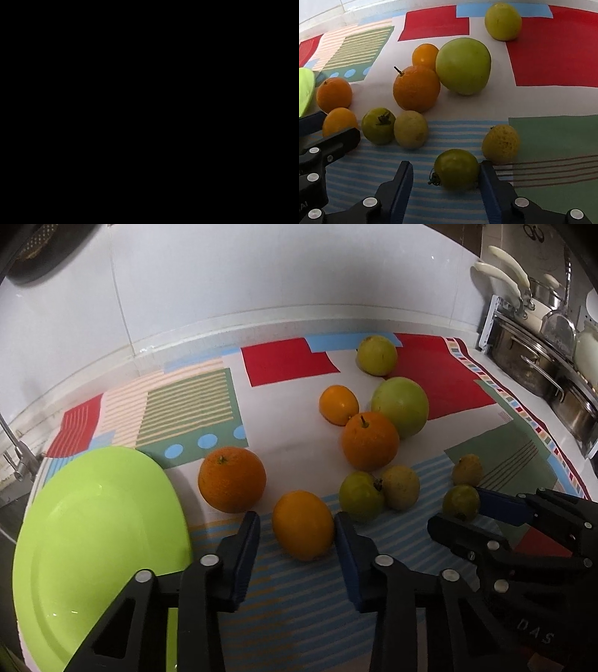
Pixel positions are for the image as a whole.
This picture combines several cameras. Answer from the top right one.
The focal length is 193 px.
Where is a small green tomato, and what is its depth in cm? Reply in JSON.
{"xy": [456, 169], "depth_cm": 10.8}
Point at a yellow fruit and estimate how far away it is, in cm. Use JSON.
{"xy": [503, 22], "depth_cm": 20.2}
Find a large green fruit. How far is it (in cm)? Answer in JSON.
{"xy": [463, 66], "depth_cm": 14.6}
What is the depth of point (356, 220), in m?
0.061
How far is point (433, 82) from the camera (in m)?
0.153
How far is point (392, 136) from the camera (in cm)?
14.8
